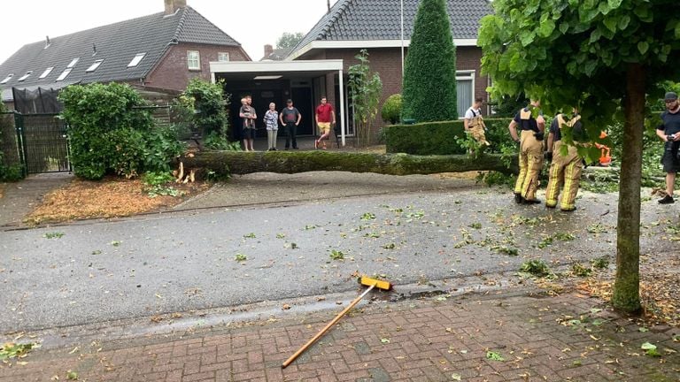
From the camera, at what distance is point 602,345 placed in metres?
3.66

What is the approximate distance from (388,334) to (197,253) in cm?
333

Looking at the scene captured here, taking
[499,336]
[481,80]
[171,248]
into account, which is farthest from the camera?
[481,80]

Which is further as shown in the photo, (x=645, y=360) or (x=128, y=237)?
(x=128, y=237)

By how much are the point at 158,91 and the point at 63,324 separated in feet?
31.4

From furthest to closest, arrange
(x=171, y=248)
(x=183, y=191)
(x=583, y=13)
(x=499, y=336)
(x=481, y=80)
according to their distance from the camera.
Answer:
1. (x=481, y=80)
2. (x=183, y=191)
3. (x=171, y=248)
4. (x=499, y=336)
5. (x=583, y=13)

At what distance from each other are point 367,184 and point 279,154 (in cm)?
197

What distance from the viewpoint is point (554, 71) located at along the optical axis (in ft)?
12.3

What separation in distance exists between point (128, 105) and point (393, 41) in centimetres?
1078

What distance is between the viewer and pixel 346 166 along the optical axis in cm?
1114

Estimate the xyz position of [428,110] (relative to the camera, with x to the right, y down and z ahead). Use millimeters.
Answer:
(2598, -2340, 15734)

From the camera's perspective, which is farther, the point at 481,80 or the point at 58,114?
the point at 481,80

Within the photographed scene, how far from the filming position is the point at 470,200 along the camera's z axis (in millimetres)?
9211

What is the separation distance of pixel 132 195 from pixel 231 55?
28.0m

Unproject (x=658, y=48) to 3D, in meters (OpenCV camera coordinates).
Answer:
(1.94, -0.87, 3.28)

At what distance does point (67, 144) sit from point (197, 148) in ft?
9.31

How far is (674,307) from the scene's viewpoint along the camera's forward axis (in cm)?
428

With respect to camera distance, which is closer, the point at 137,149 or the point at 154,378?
the point at 154,378

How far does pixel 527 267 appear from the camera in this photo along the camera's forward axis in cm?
542

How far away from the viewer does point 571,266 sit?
5547mm

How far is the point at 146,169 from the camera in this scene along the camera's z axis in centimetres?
1162

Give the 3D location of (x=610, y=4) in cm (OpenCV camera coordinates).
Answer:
(153, -105, 305)

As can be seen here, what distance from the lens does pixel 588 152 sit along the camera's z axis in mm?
4234
